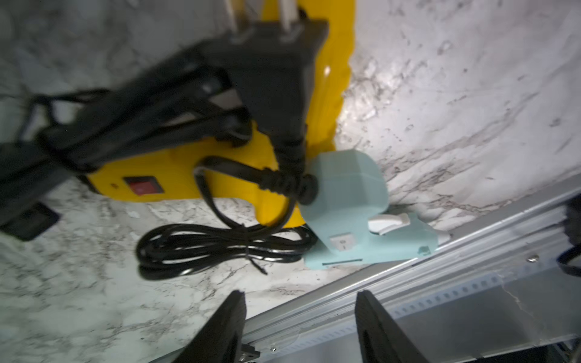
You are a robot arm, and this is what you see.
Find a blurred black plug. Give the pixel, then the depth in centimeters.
(276, 72), 4.6 cm
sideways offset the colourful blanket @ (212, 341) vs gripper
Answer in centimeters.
I don't see a colourful blanket.
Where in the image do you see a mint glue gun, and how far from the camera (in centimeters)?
(346, 189), 6.9 cm
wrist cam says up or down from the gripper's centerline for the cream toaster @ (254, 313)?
This photo doesn't show any cream toaster.
